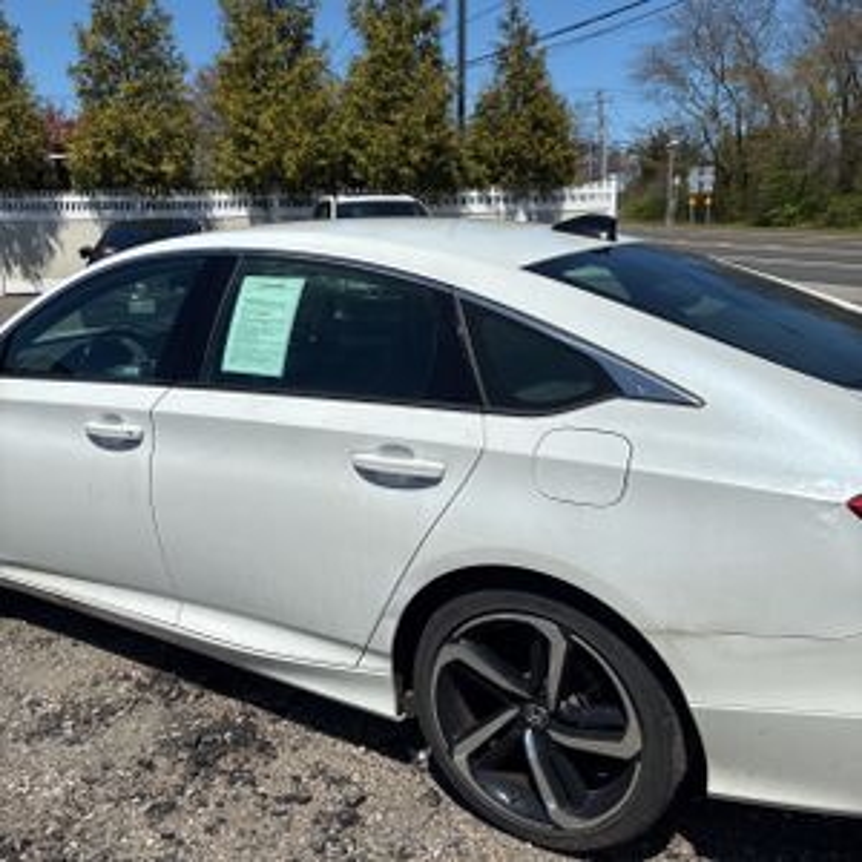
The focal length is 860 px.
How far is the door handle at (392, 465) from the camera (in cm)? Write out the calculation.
Endpoints: (352, 467), (445, 467)
Real span ≈ 21.1 cm
Apparent span = 445 - 352 = 93 px
Depth = focal length * real span / apparent span = 860 * 21.1 / 93 = 195.1 cm
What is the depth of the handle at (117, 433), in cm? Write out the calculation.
Endpoints: (85, 424), (142, 443)
Real span ≈ 16.9 cm
Apparent span = sqrt((142 - 85)^2 + (443 - 424)^2) = 60 px
Depth = focal length * real span / apparent span = 860 * 16.9 / 60 = 242.2 cm
